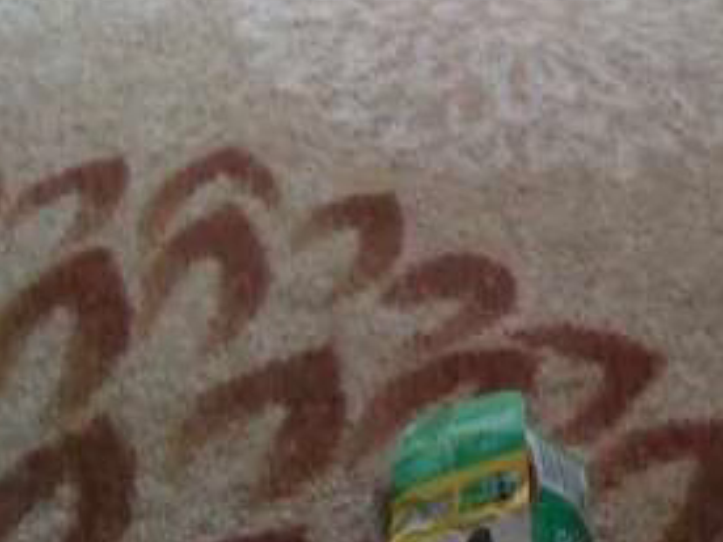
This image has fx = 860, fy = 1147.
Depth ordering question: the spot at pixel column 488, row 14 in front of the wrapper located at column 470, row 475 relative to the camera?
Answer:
no
